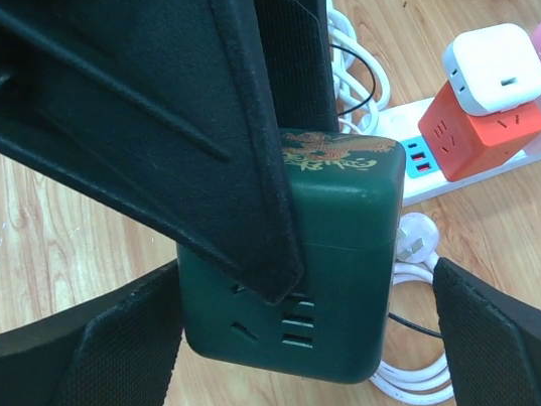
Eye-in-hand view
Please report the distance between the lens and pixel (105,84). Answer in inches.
About 3.3 inches.

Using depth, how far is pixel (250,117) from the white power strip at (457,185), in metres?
Around 0.306 metres.

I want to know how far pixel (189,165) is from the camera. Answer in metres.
0.090 metres.

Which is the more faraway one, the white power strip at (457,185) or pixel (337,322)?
That would be the white power strip at (457,185).

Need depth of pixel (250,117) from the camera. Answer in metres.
Roughly 0.083 metres.

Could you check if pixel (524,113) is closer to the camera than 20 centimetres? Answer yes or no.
no

